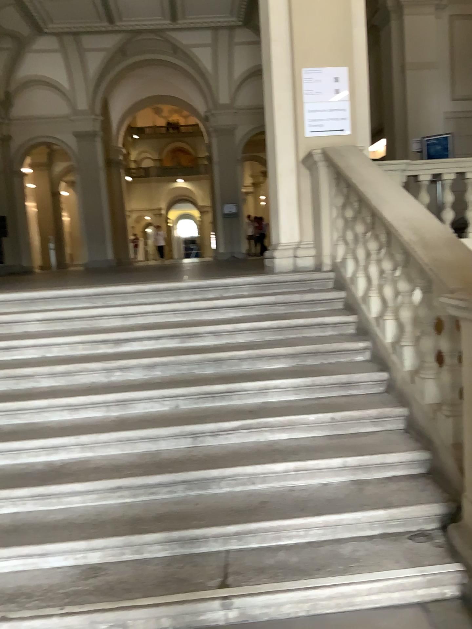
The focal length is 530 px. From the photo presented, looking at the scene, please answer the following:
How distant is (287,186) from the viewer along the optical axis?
4973 mm

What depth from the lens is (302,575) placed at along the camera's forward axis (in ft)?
7.45

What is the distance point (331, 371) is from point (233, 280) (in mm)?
1351

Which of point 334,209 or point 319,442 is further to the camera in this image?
point 334,209

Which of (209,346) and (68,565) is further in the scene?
(209,346)

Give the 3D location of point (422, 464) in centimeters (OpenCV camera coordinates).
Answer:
(100, 83, 279)

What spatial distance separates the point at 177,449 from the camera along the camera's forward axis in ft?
9.66

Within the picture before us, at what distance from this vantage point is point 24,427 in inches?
124

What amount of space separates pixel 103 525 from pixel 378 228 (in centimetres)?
244

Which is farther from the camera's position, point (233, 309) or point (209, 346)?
point (233, 309)

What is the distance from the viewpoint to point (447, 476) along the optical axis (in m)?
2.69

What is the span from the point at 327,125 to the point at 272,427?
10.3 feet

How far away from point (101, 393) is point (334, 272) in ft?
7.14

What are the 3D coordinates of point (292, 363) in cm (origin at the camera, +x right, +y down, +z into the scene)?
(39, 38, 357)

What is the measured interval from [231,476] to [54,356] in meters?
1.62

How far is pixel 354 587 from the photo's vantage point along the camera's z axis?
2.21 m

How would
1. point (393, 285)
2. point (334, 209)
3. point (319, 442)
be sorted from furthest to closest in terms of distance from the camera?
point (334, 209)
point (393, 285)
point (319, 442)

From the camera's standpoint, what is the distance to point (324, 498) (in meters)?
2.60

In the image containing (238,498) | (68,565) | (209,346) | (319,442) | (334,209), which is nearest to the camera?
(68,565)

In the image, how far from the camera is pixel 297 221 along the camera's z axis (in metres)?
4.89

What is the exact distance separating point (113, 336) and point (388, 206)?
6.97 feet

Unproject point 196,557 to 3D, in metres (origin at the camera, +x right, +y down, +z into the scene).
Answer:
(-0.17, 1.14, 2.40)

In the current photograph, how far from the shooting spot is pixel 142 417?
10.5ft
